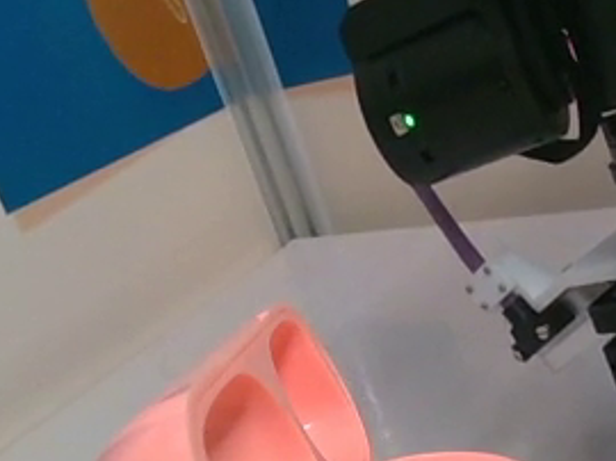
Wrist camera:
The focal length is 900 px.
Can you tell how far the spot at pixel (293, 26) is from the camera, in centimeters?

83.5 cm

how far the spot at pixel (468, 348) from the spot at pixel (375, 272)
Measure in centimeters.

18.3 cm

What's the extra depth of the spot at pixel (302, 190) beyond the spot at pixel (375, 272), in centimeters?

18.5 cm

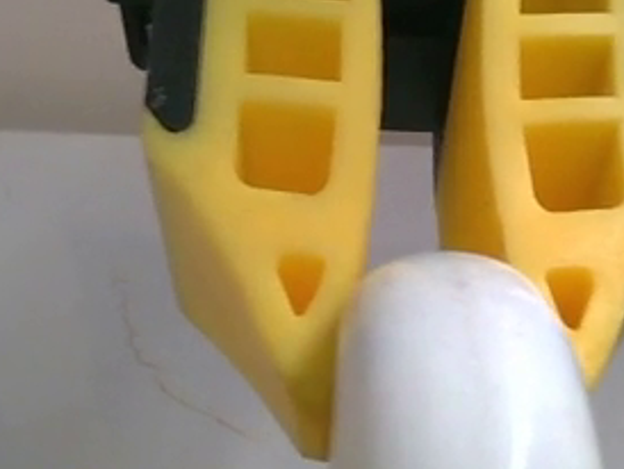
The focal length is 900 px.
Can you tell how far the spot at pixel (258, 73) is from the camera, in centimeters?

10.7 cm

how far the spot at pixel (333, 117) from the spot at pixel (442, 429)
Measure in centimeters.

4.4 cm

What's the extra depth of the spot at pixel (110, 426) beyond the spot at pixel (442, 429), in centimeters?

33.9 cm

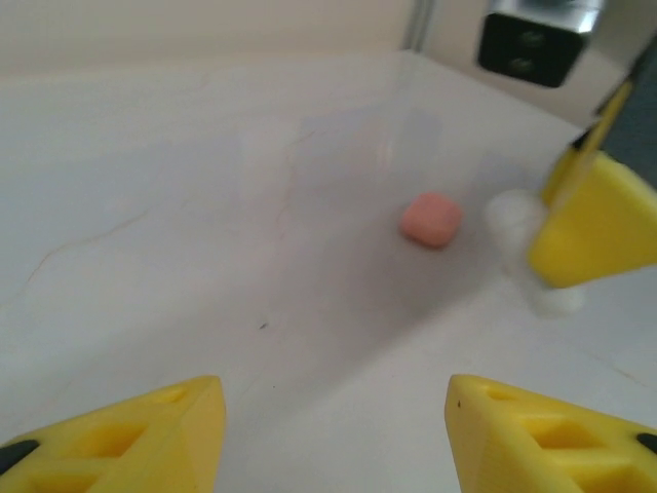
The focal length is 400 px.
Can you tell how far the spot at pixel (578, 213) is from the camera, in centimeters?

11.2 cm

how far the spot at pixel (578, 213) from the spot at pixel (151, 443)
Measure in centimeters.

11.7 cm

What's the extra depth of the spot at pixel (399, 450) beyond the spot at pixel (491, 32), in centimeters?

4.0 cm

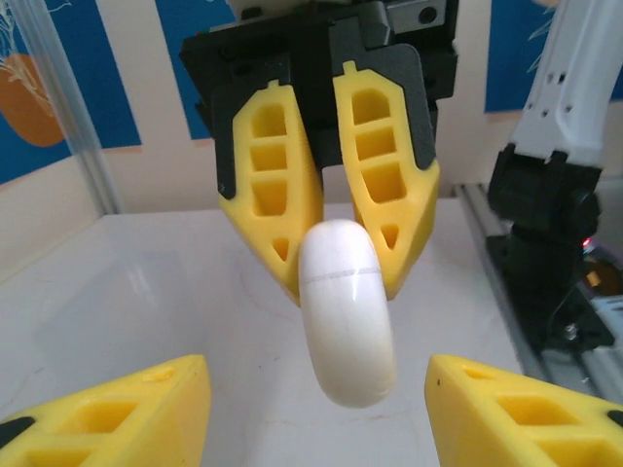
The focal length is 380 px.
Can you tell how far the spot at pixel (556, 370) is from the camera, in centimeters?

32.1 cm

how far the spot at pixel (603, 270) from the spot at pixel (283, 195)
Measure in centimeters.

44.8 cm

What's the extra depth of the spot at pixel (482, 235) beyond the spot at pixel (603, 270), in centimeters?

11.1 cm

